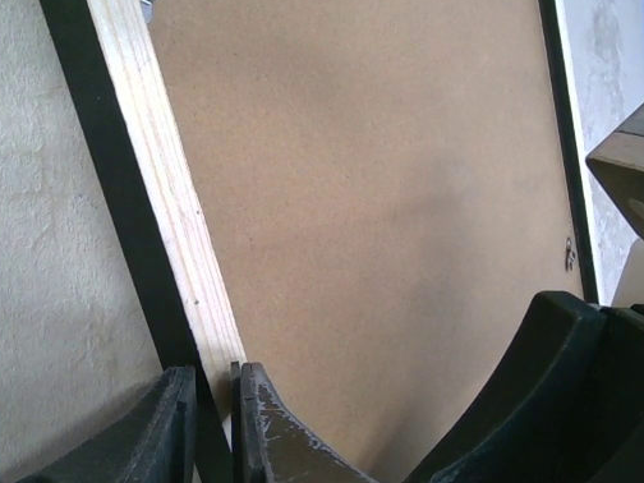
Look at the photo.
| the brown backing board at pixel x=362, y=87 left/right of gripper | right |
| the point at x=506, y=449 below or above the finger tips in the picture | below |
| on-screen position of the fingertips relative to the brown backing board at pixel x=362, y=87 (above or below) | below |
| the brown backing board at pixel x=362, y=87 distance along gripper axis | 0.12 m |
